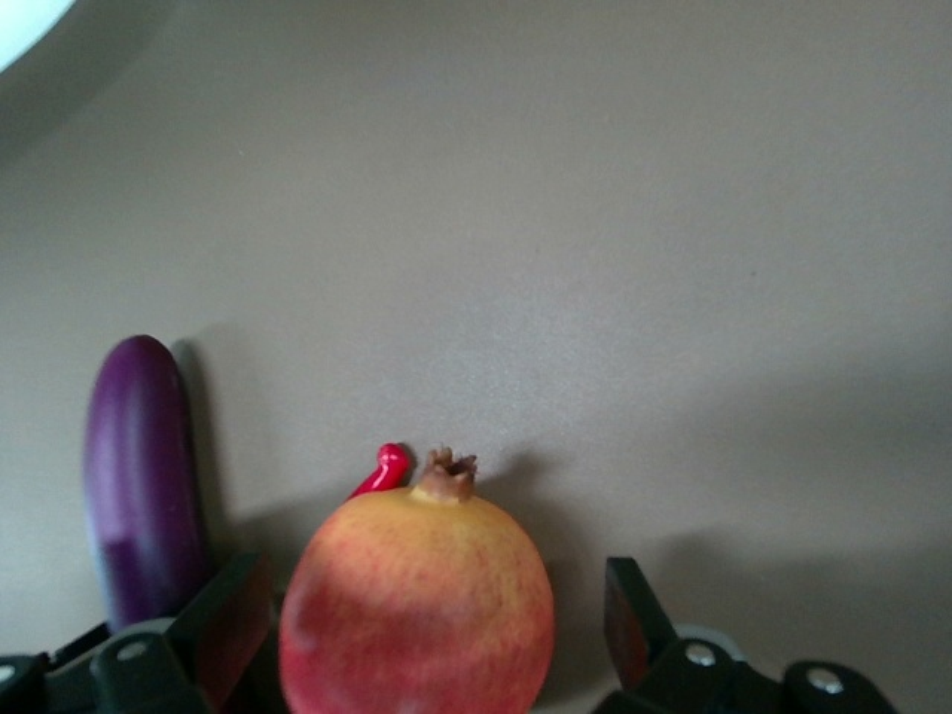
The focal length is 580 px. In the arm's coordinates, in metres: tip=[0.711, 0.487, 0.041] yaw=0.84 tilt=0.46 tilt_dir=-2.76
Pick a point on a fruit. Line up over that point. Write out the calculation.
Fruit: at (418, 609)
Going straight down, the gripper lands at: (442, 568)
Offset right in the picture: about 0.006 m (measured parallel to the ground, though from here the point appears left of the landing spot)
Offset up in the picture: about -0.002 m
Picture right, in the arm's axes = (cos(yaw), sin(yaw)) = (cos(0.84), sin(0.84)) = (0.667, 0.745)
Picture up, in the arm's axes = (-sin(yaw), cos(yaw)) = (-0.745, 0.667)
Move = offset right * picture right + offset up * picture up = 0.006 * (0.667, 0.745) + (-0.002) * (-0.745, 0.667) = (0.005, 0.003) m
Target = tip + move = (0.711, 0.487) + (0.005, 0.003) = (0.716, 0.490) m
Distance to move = sqrt(0.005^2 + 0.003^2) = 0.006 m
Lined up before the move (within 0.02 m)? 0.006 < 0.02, so yes
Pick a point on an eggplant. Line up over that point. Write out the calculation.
Eggplant: at (140, 487)
Going straight down, the gripper lands at: (442, 568)
Offset right in the picture: about -0.135 m
Offset up in the picture: about 0.016 m
Picture right, in the arm's axes = (cos(yaw), sin(yaw)) = (cos(0.84), sin(0.84)) = (0.667, 0.745)
Picture up, in the arm's axes = (-sin(yaw), cos(yaw)) = (-0.745, 0.667)
Move = offset right * picture right + offset up * picture up = -0.135 * (0.667, 0.745) + 0.016 * (-0.745, 0.667) = (-0.102, -0.090) m
Target = tip + move = (0.711, 0.487) + (-0.102, -0.090) = (0.609, 0.397) m
Distance to move = sqrt((-0.102)^2 + (-0.090)^2) = 0.136 m
Lined up before the move (within 0.02 m)? 0.136 >= 0.02, so no
